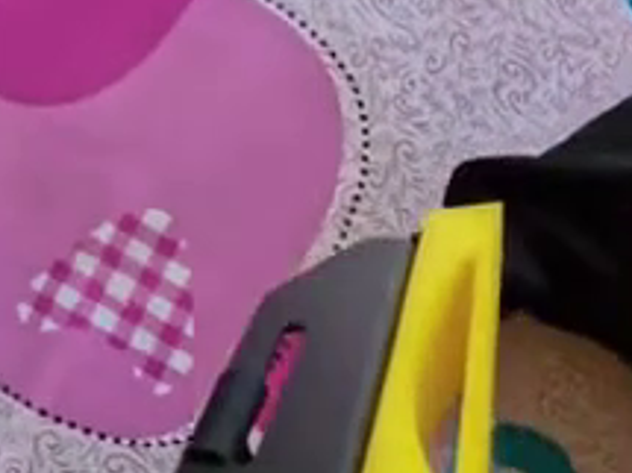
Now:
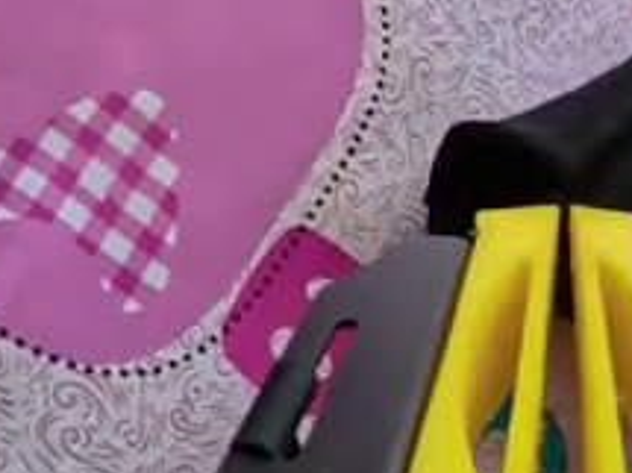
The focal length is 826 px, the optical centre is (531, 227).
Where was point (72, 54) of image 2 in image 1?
[92, 185]
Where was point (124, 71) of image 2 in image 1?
[136, 195]
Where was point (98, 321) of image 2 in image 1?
[134, 403]
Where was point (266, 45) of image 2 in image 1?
[256, 153]
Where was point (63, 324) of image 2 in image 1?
[104, 408]
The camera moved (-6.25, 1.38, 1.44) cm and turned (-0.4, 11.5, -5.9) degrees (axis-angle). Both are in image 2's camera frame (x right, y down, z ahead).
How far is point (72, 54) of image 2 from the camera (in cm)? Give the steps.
Same point in image 1: (92, 185)
Lens distortion: too large to triangulate
Depth ≈ 19.7 cm
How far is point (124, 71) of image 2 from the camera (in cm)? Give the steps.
Same point in image 1: (136, 195)
Lens distortion: too large to triangulate
Depth ≈ 20.3 cm
